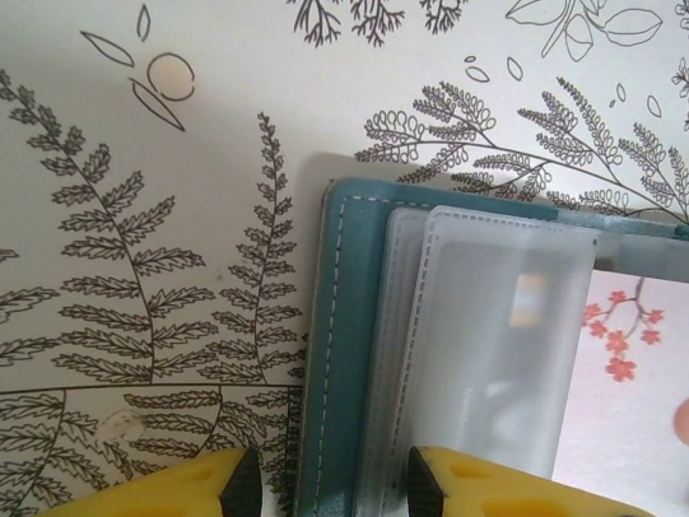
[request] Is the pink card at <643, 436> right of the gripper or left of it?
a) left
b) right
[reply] b
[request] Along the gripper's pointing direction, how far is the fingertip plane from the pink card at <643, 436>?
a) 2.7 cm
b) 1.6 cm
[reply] b
